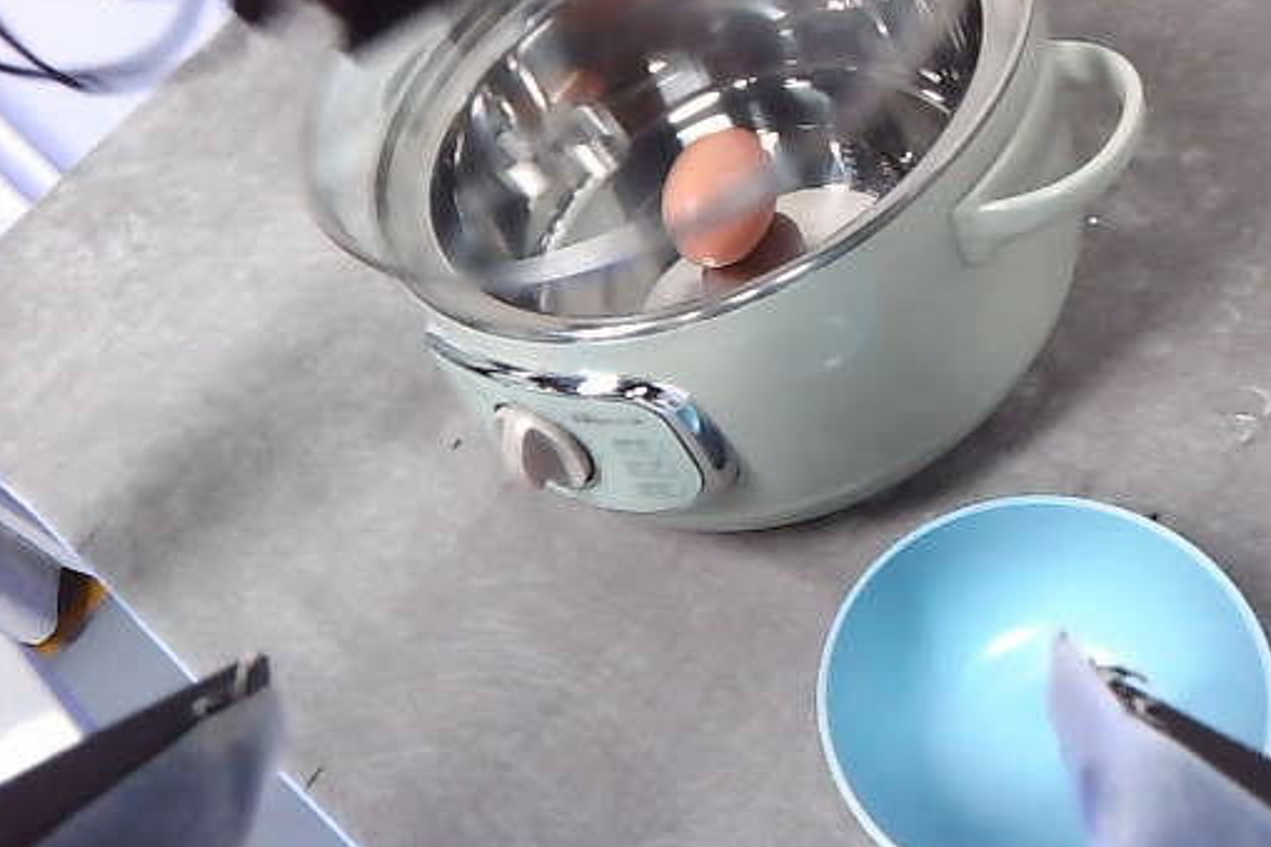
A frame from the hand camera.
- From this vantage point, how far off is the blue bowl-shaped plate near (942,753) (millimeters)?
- ~352 millimeters
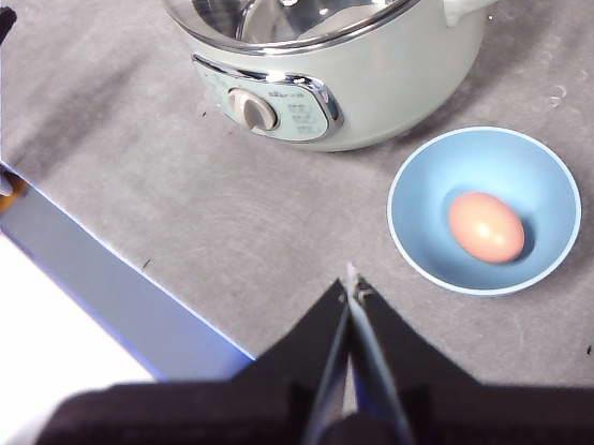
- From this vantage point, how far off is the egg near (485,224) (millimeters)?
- ~326 millimeters
